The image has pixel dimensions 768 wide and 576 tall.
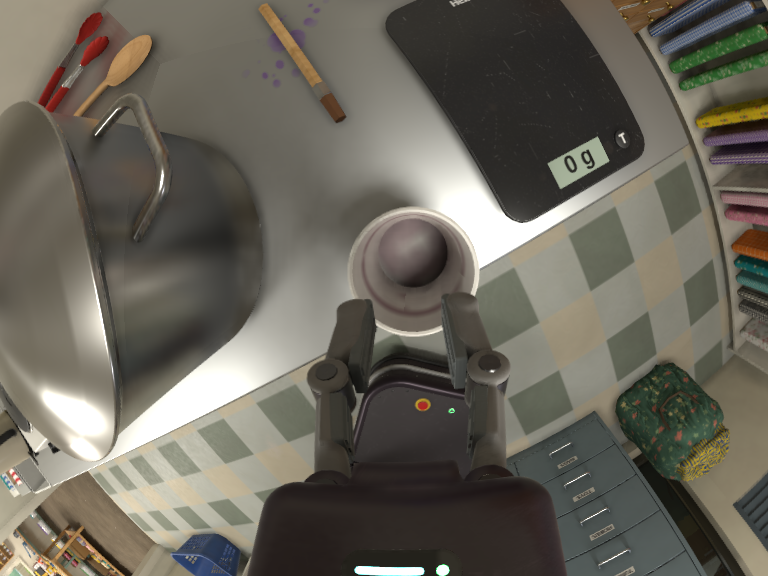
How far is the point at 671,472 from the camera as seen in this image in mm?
834

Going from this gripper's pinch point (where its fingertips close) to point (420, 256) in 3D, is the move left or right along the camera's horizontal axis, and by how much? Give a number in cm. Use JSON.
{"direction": "right", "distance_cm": 2.2}

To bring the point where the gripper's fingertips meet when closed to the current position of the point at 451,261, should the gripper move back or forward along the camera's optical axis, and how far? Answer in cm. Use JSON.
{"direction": "forward", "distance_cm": 14.4}

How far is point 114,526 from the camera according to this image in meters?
2.144

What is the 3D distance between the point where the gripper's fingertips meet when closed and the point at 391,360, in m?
1.068

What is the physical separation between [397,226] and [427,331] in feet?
0.355

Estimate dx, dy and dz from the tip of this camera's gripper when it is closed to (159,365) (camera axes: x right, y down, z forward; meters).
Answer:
(-0.141, 0.030, 0.042)

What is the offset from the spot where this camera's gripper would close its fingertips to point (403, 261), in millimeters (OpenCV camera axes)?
(8, -38, 165)

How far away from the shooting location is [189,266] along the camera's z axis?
178 mm

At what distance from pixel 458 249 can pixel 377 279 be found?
6.8 centimetres

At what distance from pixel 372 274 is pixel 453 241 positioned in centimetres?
6.6

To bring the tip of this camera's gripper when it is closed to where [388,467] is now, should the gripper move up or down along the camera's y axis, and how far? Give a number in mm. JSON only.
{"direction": "down", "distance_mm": 21}

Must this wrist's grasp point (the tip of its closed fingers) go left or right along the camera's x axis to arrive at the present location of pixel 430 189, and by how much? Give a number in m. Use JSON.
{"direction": "right", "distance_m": 0.030}

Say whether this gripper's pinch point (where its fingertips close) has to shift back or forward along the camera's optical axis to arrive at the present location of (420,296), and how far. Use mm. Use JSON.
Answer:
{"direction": "forward", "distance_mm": 146}

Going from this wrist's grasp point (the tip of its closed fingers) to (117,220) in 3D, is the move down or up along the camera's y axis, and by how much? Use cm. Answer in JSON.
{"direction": "up", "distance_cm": 4.8}

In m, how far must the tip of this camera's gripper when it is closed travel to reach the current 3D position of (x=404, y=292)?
0.156

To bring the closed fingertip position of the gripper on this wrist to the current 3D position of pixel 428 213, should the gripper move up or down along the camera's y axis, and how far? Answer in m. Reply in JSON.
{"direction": "up", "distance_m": 0.058}

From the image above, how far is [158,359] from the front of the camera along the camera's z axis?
0.158m

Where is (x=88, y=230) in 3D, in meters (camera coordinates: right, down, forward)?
(-0.124, -0.024, 0.099)

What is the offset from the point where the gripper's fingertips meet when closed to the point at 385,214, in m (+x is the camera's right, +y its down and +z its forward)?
(-0.008, -0.058, 0.071)
